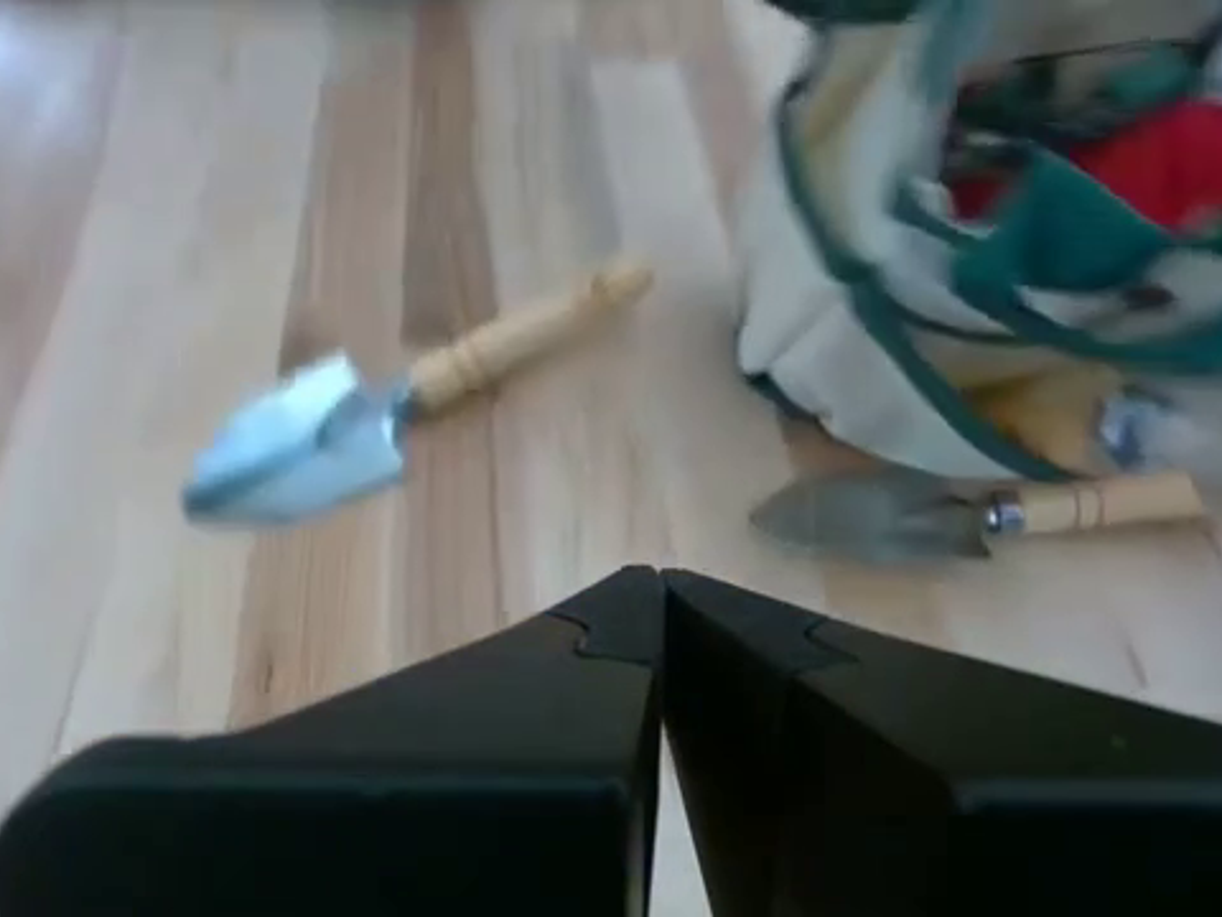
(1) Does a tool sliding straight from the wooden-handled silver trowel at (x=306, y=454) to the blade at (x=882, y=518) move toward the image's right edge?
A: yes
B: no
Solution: A
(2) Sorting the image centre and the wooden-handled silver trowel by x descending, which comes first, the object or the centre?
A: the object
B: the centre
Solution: B
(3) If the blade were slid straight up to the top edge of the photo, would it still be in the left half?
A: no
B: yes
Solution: A
